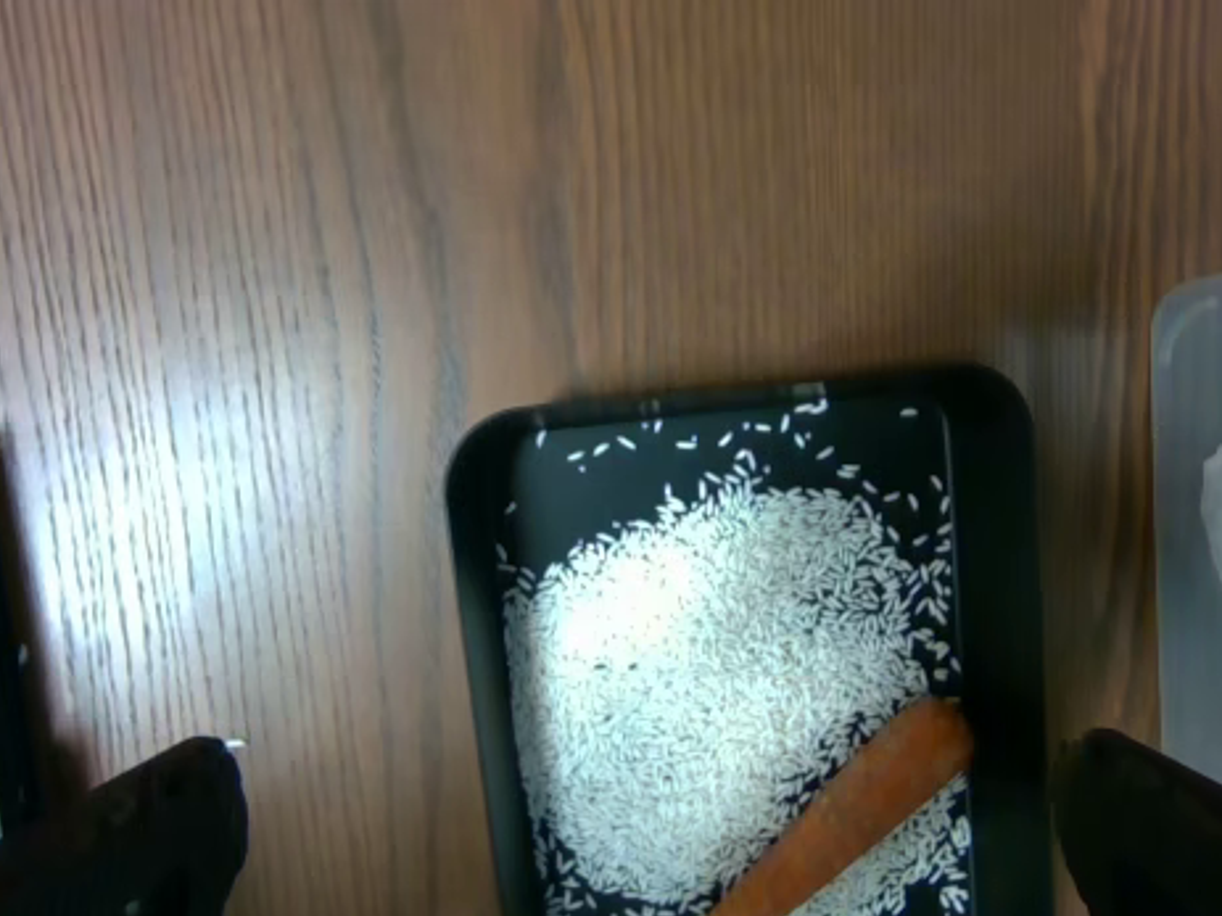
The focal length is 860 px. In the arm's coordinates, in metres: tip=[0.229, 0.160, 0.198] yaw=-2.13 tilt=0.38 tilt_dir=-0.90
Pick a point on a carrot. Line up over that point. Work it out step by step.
Carrot: pixel (914, 756)
Going straight down, the gripper lands at: (561, 512)
Offset right in the picture ~ 0.122 m
Offset up in the picture ~ -0.084 m
Picture right, in the arm's axes = (cos(yaw), sin(yaw)) = (cos(-2.13), sin(-2.13)) = (-0.531, -0.848)
Picture up, in the arm's axes = (-sin(yaw), cos(yaw)) = (0.848, -0.531)
Move = offset right * picture right + offset up * picture up = 0.122 * (-0.531, -0.848) + (-0.084) * (0.848, -0.531) = (-0.136, -0.059) m
New position = tip + move = (0.229, 0.160) + (-0.136, -0.059) = (0.093, 0.101) m
Length of the move = sqrt((-0.136)**2 + (-0.059)**2) = 0.148 m
Lined up before moving (within 0.02 m)? 0.148 >= 0.02, so no
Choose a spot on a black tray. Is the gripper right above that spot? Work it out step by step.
Black tray: pixel (972, 447)
Going straight down, the gripper lands at: (561, 512)
Offset right in the picture ~ 0.146 m
Offset up in the picture ~ 0.024 m
Picture right, in the arm's axes = (cos(yaw), sin(yaw)) = (cos(-2.13), sin(-2.13)) = (-0.531, -0.848)
Picture up, in the arm's axes = (-sin(yaw), cos(yaw)) = (0.848, -0.531)
Move = offset right * picture right + offset up * picture up = 0.146 * (-0.531, -0.848) + 0.024 * (0.848, -0.531) = (-0.057, -0.137) m
New position = tip + move = (0.229, 0.160) + (-0.057, -0.137) = (0.172, 0.023) m
Length of the move = sqrt((-0.057)**2 + (-0.137)**2) = 0.148 m
Lined up (within 0.02 m)? 0.148 >= 0.02, so no
